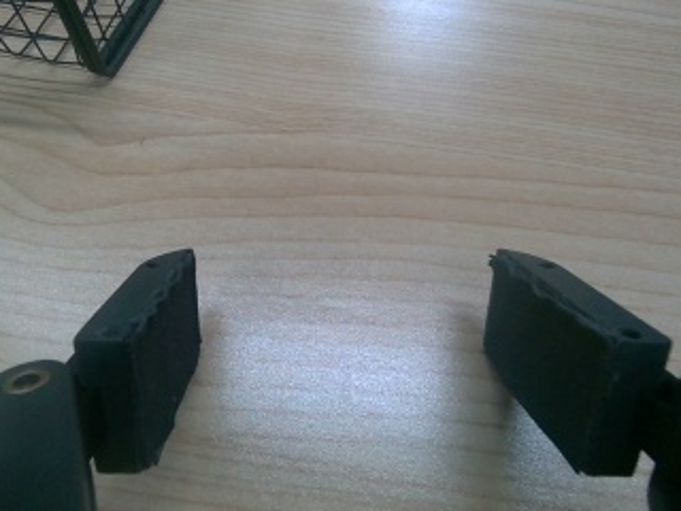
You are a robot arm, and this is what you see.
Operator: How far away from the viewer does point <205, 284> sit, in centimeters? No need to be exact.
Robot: 12
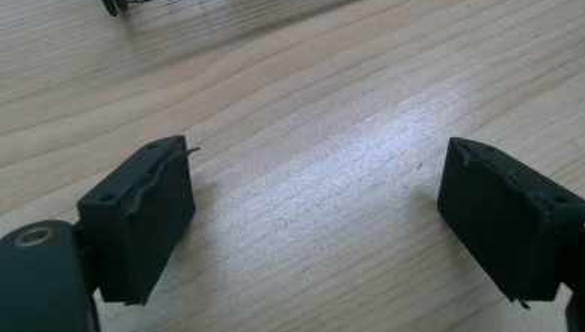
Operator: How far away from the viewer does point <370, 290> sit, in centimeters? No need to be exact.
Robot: 10
